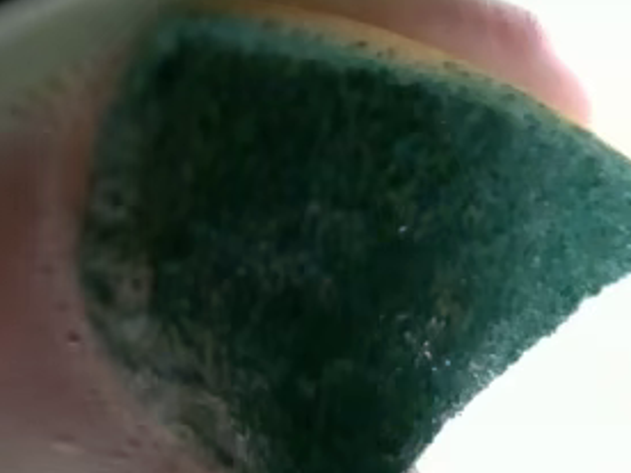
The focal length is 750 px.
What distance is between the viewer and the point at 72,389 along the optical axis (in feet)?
0.320

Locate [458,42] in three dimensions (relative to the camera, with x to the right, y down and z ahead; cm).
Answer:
(2.0, -2.7, 10.6)

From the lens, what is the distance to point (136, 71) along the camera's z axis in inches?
3.50

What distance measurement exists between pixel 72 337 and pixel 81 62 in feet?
0.114

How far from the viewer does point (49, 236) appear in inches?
3.68

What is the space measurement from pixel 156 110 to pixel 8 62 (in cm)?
1.7

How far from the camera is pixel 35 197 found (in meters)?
0.092

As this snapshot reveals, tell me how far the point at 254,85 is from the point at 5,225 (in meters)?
0.036

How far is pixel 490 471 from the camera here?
13.0 centimetres

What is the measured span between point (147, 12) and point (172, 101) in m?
0.011

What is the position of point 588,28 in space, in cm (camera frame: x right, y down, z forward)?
(4.1, -3.1, 11.3)

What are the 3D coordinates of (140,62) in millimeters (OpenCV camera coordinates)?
(-21, -21, 89)

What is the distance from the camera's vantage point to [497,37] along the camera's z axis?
4.24 inches

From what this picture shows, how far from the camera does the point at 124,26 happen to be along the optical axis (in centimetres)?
8.8

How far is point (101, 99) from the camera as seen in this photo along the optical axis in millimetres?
90

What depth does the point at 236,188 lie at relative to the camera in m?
0.091

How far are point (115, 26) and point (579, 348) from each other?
3.79 inches
